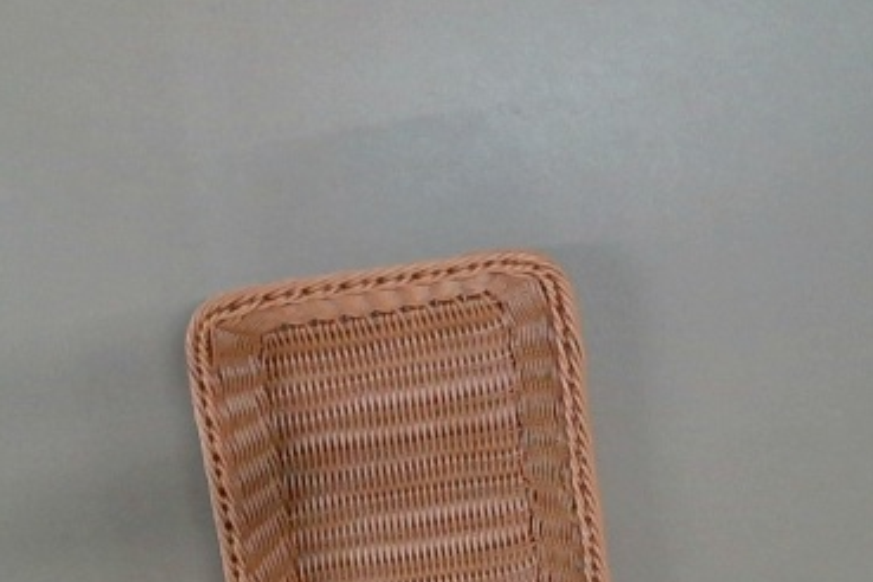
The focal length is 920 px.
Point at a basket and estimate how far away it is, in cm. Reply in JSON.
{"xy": [393, 424], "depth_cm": 62.3}
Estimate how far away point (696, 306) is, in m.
0.622
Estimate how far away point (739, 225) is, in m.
0.616
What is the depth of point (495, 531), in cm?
62.9
